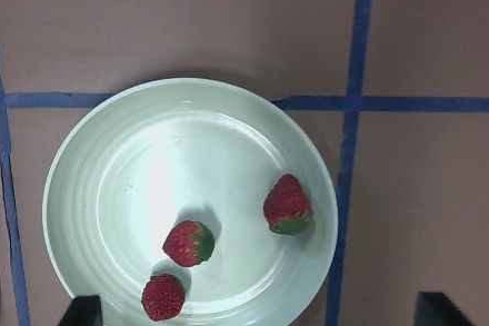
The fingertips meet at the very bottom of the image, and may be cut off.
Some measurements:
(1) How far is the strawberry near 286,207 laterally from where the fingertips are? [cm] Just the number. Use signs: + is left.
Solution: -2.6
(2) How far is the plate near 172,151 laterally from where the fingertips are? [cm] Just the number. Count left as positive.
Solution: +4.7
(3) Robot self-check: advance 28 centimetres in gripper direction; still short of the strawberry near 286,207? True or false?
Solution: False.
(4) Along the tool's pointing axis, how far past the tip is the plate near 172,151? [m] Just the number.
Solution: 0.195
